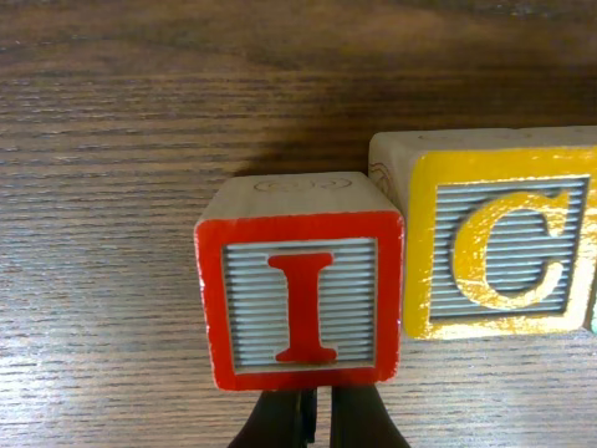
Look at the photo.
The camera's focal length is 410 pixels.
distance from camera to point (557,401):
105 mm
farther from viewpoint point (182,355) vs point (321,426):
point (182,355)
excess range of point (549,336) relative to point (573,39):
21 mm
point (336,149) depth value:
84 mm
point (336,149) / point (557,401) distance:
90 mm
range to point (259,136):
83 mm
